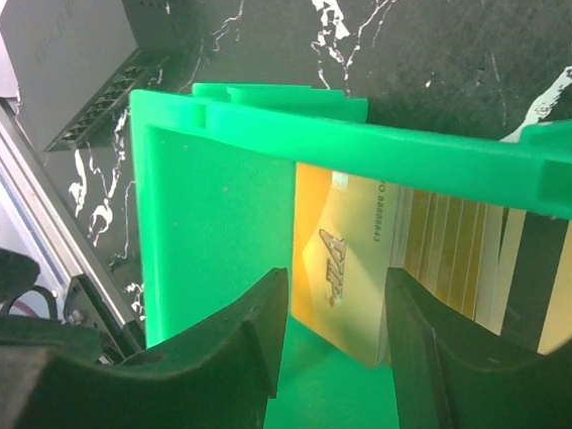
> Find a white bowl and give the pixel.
Not in view.
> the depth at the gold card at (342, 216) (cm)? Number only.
17.4
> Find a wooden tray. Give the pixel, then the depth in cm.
No wooden tray in view.
